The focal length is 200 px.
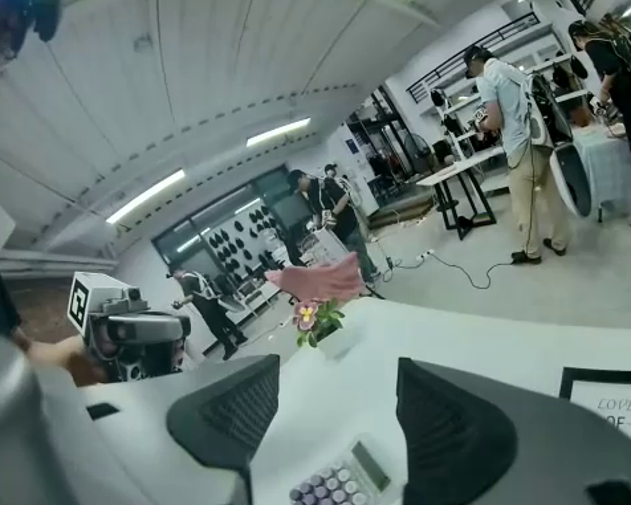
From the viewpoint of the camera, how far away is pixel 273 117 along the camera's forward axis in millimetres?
3140

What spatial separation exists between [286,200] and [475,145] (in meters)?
4.261

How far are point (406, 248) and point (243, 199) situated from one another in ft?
12.260

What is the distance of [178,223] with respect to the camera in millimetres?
3990

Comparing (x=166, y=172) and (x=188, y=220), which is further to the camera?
(x=188, y=220)

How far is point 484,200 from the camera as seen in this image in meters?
1.709

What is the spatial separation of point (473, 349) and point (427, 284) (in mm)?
1662

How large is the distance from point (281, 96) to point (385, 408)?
368.7 cm

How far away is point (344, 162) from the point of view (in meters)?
5.087

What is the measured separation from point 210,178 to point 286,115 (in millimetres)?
2040

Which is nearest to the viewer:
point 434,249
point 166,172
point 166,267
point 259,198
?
point 434,249

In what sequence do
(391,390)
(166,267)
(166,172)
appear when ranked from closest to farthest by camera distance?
(391,390), (166,172), (166,267)

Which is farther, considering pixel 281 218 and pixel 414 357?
pixel 281 218

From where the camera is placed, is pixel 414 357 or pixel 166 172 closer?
pixel 414 357

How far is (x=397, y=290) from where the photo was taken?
1.910 m

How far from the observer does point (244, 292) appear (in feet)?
14.126

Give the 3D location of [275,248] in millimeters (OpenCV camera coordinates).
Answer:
(-890, -90, 4385)

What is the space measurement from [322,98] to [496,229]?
3.645 m

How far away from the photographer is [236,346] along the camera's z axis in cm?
324.9

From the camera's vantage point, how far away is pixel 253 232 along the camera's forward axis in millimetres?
4630

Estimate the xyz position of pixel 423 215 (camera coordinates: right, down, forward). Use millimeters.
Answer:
(2008, -720, 3377)

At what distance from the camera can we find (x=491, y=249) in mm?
1448

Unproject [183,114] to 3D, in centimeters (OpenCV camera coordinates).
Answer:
(-160.7, -162.9, 193.9)
